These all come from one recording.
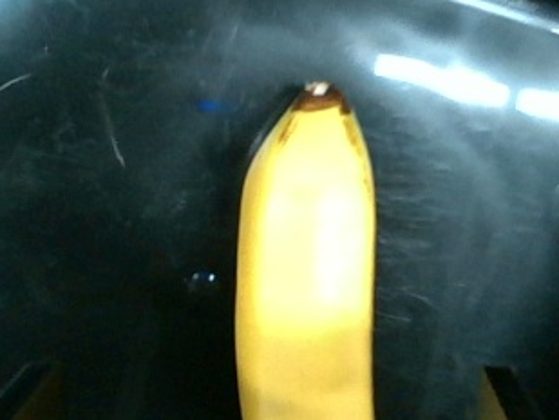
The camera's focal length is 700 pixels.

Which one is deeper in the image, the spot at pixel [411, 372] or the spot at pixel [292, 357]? The spot at pixel [411, 372].
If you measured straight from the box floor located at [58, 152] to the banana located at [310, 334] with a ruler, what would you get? Roughly 8.9 centimetres.
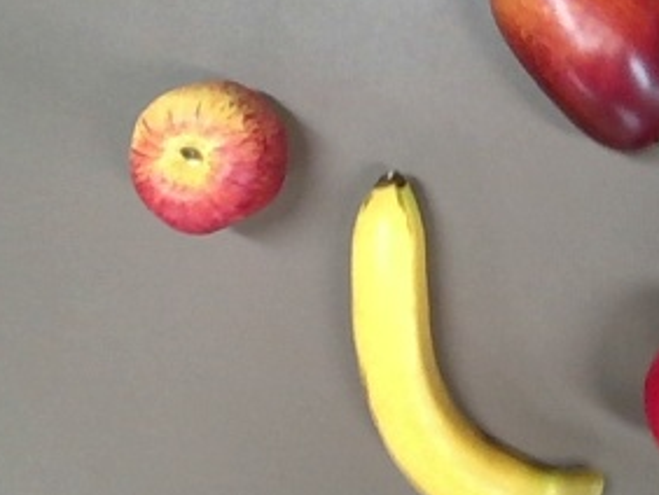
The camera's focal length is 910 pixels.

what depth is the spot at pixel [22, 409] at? Roughly 54.9 centimetres.
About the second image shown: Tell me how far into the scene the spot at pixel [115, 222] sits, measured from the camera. Roughly 51.0 centimetres.
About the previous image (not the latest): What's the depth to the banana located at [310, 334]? Roughly 18.1 centimetres.
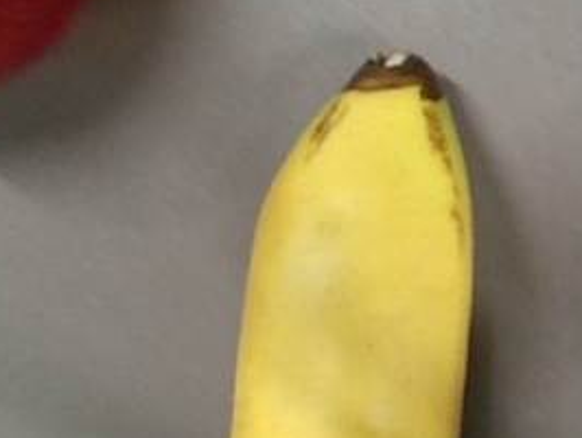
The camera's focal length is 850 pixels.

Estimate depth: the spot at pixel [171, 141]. Roughly 16.2 centimetres.
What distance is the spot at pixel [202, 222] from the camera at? Roughly 16.3 centimetres.
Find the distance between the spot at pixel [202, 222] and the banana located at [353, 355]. Roughly 5.1 centimetres.
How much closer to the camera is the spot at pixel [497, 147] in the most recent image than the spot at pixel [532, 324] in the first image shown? 7.8 centimetres.
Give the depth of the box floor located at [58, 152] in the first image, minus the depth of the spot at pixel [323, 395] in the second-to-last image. -29.0 centimetres.
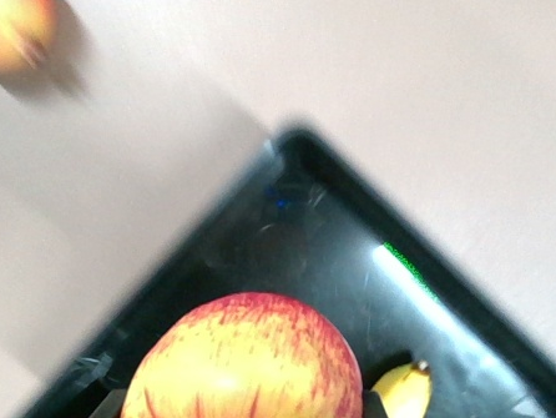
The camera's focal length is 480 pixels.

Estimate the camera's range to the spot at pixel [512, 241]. Roughly 34.6 centimetres.
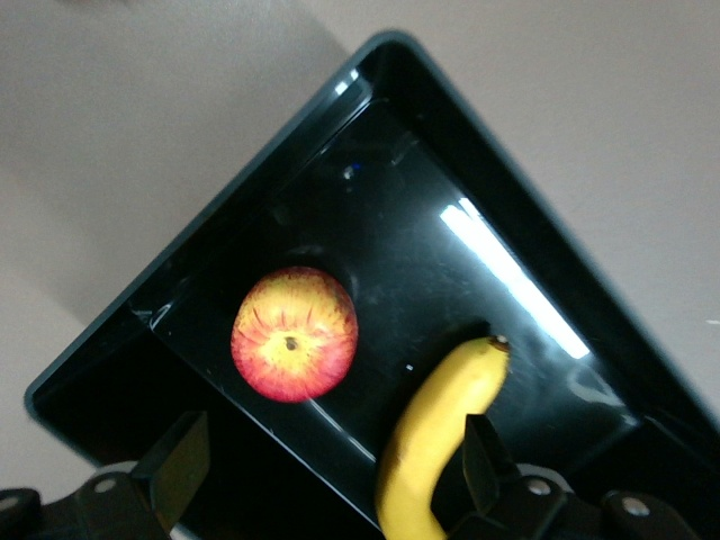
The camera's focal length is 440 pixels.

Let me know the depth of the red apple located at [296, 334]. Roughly 22.0 centimetres.
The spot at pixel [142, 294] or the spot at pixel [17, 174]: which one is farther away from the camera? The spot at pixel [17, 174].
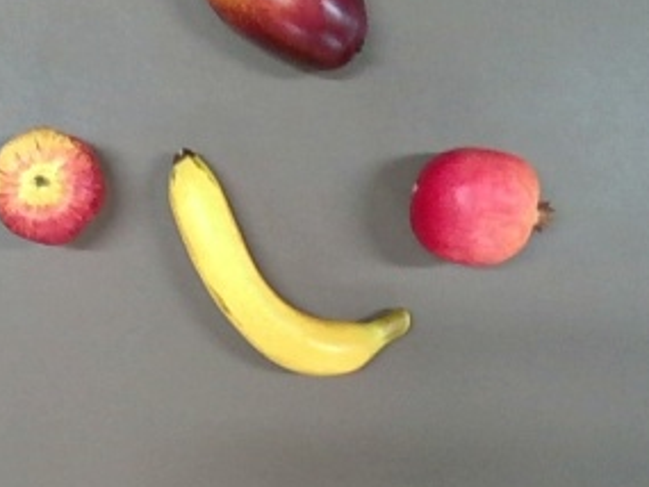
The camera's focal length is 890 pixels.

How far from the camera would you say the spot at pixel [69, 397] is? Roughly 59.4 centimetres.
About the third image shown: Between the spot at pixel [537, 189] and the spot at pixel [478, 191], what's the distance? Roughly 1.0 centimetres.
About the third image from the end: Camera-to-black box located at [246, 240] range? Roughly 34.7 centimetres.
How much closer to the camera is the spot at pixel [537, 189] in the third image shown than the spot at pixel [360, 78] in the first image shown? 6.1 centimetres.
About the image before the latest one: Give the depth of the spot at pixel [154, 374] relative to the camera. Roughly 27.8 centimetres.
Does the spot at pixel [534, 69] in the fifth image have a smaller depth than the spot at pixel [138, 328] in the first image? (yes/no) No.
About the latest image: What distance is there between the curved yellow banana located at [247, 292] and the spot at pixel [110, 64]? Roughly 17.6 centimetres.
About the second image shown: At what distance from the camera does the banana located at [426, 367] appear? Roughly 44.5 centimetres.
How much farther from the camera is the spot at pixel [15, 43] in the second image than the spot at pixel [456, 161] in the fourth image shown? 16.2 centimetres.
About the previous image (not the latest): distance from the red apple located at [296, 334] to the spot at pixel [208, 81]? Roughly 15.9 centimetres.
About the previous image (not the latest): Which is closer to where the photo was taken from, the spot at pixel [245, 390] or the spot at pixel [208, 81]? The spot at pixel [208, 81].
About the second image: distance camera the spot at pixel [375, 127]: Roughly 46.0 centimetres.
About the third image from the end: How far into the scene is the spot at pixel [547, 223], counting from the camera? Roughly 34.5 centimetres.
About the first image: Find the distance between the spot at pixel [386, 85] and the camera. Roughly 20.7 centimetres.
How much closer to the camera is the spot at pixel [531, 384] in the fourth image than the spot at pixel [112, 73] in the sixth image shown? 24.0 centimetres.
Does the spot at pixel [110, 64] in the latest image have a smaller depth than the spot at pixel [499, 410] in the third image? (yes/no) No.
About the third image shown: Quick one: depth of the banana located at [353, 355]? Roughly 12.3 centimetres.
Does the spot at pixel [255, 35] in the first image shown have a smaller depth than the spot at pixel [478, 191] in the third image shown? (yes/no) No.
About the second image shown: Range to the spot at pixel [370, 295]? Roughly 43.9 centimetres.
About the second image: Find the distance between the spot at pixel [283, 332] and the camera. Roughly 49.4 centimetres.
